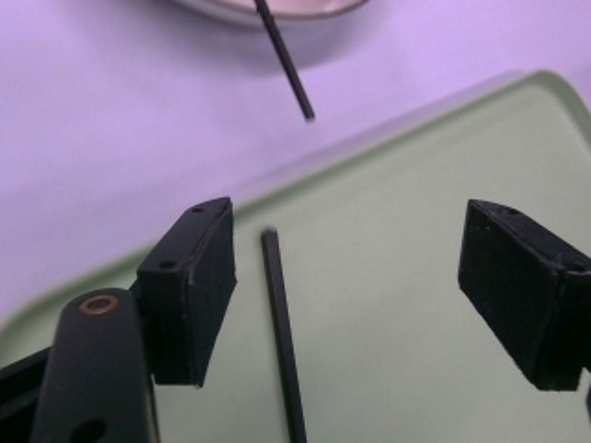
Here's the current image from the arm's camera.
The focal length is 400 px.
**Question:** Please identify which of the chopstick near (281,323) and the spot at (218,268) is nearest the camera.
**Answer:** spot at (218,268)

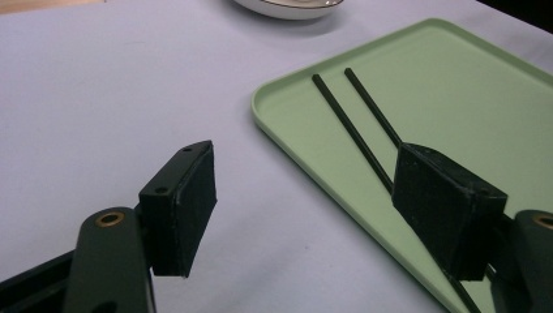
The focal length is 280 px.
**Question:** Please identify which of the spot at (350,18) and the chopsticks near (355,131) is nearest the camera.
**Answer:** chopsticks near (355,131)

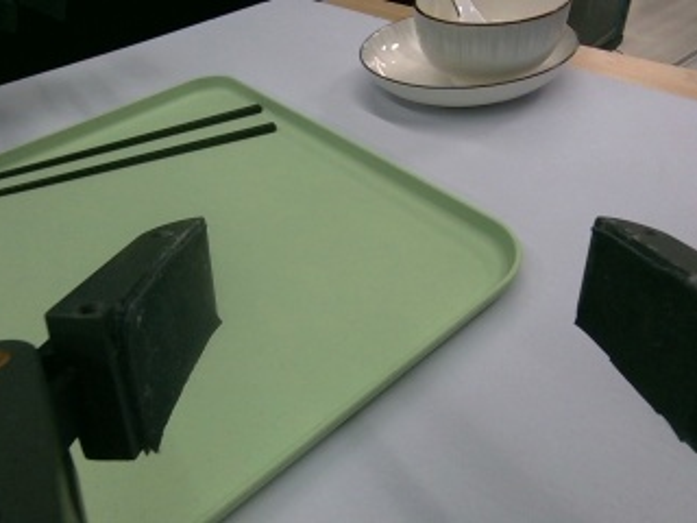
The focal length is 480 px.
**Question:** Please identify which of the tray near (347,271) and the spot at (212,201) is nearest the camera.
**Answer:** tray near (347,271)

